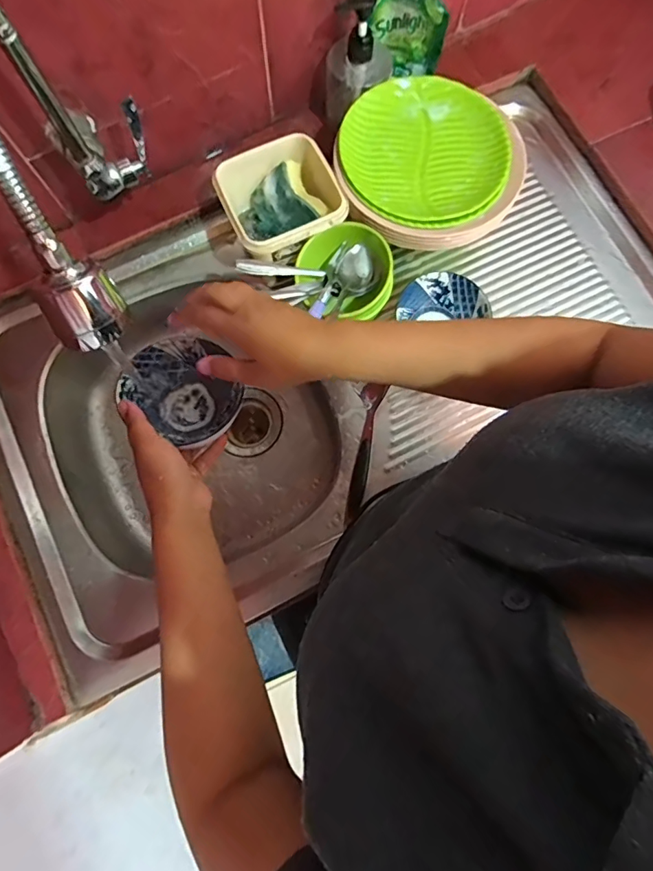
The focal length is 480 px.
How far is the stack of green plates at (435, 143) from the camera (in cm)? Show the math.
Endpoints: (337, 154), (513, 154)
Actual size ≈ 20.5 cm
Size in pixels = 513 − 337 = 176 px
Distance = focal length × actual size / size in pixels = 480 × 20.5 / 176 = 55.9 cm
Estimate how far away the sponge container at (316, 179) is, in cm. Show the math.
Endpoints: (229, 221), (332, 170)
Actual size ≈ 14.0 cm
Size in pixels = √((332 − 229)² + (221 − 170)²) = 115 px
Distance = focal length × actual size / size in pixels = 480 × 14.0 / 115 = 58.4 cm
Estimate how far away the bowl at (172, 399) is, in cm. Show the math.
Endpoints: (135, 353), (229, 429)
Actual size ≈ 11.7 cm
Size in pixels = √((229 − 135)² + (429 − 353)²) = 121 px
Distance = focal length × actual size / size in pixels = 480 × 11.7 / 121 = 46.4 cm
